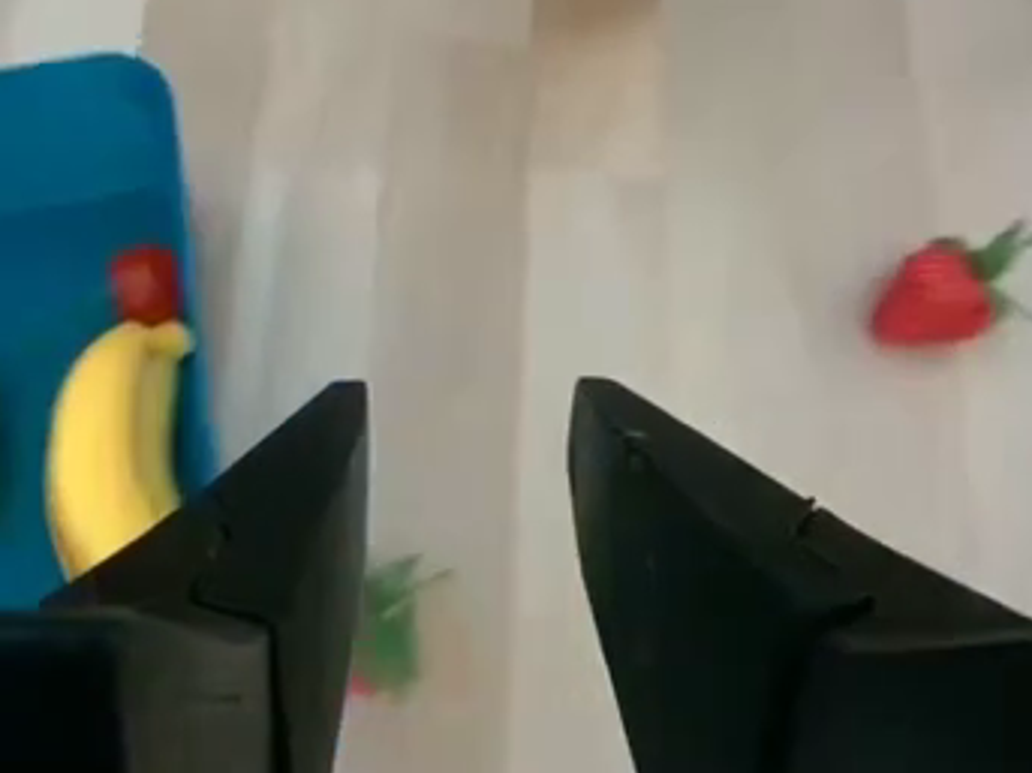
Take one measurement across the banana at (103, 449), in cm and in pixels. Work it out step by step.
Physical span ≈ 3.1 cm
Endpoints: (50, 445), (167, 454)
Span in pixels = √((167 − 50)² + (454 − 445)²) = 117 px
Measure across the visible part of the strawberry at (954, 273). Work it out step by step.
Physical span ≈ 3.1 cm
Endpoints: (946, 237), (968, 337)
Span in pixels = √((968 − 946)² + (337 − 237)²) = 102 px
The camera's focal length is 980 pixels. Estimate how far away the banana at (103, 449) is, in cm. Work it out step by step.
Depth = focal length × physical span ÷ span in pixels = 980 × 3.1 ÷ 117 = 26.0 cm
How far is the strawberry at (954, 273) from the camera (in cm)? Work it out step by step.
Depth = focal length × physical span ÷ span in pixels = 980 × 3.1 ÷ 102 = 29.8 cm
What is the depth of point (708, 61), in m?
0.351
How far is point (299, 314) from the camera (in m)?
0.313
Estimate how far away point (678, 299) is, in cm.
31.7
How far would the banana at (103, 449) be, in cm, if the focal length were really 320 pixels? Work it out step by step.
Depth = focal length × physical span ÷ span in pixels = 320 × 3.1 ÷ 117 = 8.5 cm
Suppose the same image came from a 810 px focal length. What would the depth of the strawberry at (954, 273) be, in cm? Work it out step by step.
Depth = focal length × physical span ÷ span in pixels = 810 × 3.1 ÷ 102 = 24.6 cm
